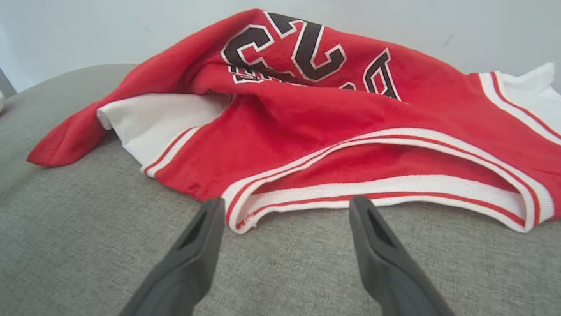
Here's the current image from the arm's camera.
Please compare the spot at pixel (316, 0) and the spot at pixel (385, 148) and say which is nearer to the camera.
spot at pixel (385, 148)
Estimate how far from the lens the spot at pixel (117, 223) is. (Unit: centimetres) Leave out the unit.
18.7
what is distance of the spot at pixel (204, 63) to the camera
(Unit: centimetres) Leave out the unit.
25.4
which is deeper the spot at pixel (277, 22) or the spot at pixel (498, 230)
spot at pixel (277, 22)
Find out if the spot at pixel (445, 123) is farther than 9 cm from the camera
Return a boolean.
true
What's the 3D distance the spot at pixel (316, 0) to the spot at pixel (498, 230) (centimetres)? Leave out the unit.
40.4
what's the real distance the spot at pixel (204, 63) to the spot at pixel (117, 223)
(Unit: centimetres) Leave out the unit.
13.6
